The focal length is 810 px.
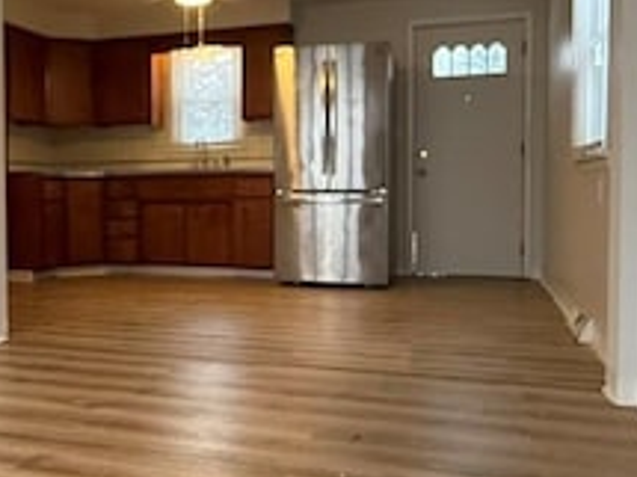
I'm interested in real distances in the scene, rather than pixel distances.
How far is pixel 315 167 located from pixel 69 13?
2779mm

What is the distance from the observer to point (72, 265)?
6.82 m

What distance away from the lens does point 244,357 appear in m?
3.49

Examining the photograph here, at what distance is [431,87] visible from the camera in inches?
272

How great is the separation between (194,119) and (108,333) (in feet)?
12.1

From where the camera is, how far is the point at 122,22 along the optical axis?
284 inches

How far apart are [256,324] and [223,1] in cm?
348

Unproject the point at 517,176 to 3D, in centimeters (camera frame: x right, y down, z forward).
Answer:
(149, -50, 682)

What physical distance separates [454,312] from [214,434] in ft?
8.89

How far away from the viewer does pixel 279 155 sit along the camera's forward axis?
20.6 feet

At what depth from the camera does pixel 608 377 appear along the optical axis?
3.00 meters

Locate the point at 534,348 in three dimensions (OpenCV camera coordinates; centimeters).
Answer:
(90, 48, 382)

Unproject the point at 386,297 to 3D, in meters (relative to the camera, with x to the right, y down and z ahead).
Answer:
(0.40, 0.38, 5.54)

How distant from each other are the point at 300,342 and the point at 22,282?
3385mm

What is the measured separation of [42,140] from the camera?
24.5 ft

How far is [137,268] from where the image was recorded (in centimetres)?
707

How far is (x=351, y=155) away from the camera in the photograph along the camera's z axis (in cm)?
613

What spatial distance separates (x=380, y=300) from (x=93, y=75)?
3.64 m
